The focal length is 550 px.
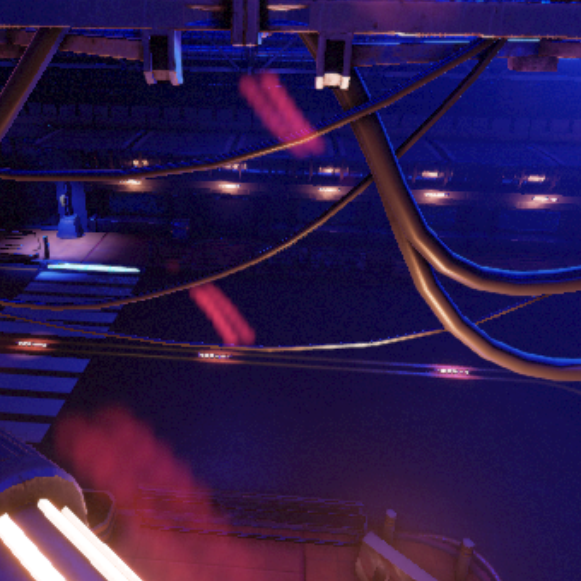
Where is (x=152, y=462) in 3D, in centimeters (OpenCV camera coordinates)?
(-370, 445, 1480)

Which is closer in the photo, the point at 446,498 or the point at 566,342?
the point at 446,498

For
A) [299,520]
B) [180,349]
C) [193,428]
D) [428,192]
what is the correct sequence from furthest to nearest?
[428,192] → [180,349] → [193,428] → [299,520]

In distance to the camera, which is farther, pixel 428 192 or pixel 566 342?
pixel 428 192

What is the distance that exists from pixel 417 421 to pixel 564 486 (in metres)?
3.86

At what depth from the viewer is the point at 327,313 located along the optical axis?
2224 cm

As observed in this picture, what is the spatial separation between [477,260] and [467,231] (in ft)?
6.32

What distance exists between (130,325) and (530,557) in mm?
14206

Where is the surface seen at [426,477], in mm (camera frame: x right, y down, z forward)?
(3417, 4709, 15087)

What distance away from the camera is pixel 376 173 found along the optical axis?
436cm

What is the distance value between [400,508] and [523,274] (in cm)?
1081

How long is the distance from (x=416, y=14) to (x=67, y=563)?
123 inches

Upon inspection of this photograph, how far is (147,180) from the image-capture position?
26529mm

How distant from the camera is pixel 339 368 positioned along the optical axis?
19.0m

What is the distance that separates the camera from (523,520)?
46.4 ft

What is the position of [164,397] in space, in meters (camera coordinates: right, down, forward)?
(-3.94, 3.21, 17.10)

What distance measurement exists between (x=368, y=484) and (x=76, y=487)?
45.0ft

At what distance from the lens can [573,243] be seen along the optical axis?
28.1 meters

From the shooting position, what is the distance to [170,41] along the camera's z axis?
3.16 meters

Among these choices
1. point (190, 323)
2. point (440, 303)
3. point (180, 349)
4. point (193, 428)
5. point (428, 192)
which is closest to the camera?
point (440, 303)

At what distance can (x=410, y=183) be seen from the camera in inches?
1061

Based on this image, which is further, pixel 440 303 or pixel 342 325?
pixel 342 325

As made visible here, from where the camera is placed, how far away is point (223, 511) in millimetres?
13635
